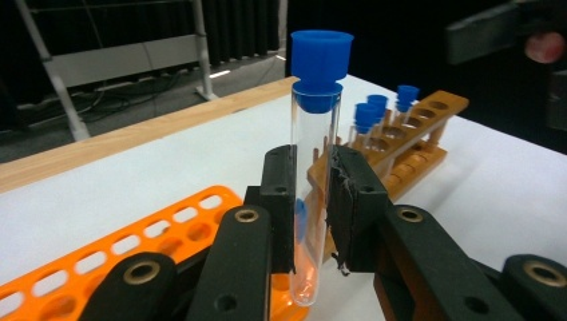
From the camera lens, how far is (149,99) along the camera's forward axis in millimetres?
1838

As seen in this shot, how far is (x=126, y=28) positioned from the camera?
1.727 meters

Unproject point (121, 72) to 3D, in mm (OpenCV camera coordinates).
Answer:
(-857, -466, 1518)

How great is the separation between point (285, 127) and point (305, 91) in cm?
35.9

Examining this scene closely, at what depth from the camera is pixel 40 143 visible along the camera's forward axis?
145.0cm

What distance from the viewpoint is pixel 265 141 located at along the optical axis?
0.399 meters

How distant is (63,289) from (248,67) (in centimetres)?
235.0

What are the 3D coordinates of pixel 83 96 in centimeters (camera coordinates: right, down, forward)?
(-125.3, -40.3, 180.3)

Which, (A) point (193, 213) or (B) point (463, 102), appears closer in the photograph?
(A) point (193, 213)

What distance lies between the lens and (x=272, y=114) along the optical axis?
18.17 inches

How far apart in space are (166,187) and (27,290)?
15.5 centimetres

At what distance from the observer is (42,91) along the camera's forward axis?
67.86 inches

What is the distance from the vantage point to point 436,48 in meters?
0.936

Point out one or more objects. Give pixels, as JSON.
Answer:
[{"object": "orange plastic rack", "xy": [134, 246]}]

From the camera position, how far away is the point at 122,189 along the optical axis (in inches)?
12.38

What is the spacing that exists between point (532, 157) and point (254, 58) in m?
2.405

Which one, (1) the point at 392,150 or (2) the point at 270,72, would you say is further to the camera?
(2) the point at 270,72

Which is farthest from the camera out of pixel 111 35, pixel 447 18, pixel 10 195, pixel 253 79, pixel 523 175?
pixel 253 79
